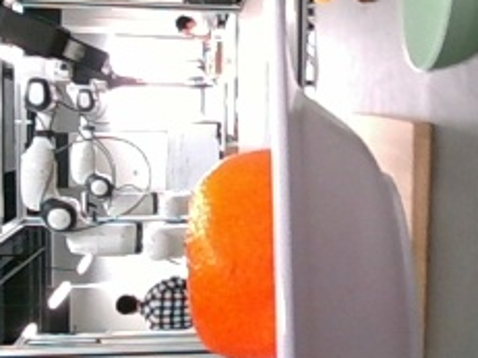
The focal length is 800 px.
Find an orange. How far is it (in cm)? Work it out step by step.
Location: (228, 245)
Endpoints: (227, 157), (233, 357)
Apparent size = sqrt((233 - 227)^2 + (357 - 157)^2) = 200 px
Real size: about 5.8 cm
Depth = focal length * real size / apparent size = 800 * 5.8 / 200 = 23.2 cm
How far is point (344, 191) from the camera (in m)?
0.179
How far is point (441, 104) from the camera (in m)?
0.692
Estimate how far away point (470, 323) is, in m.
0.614
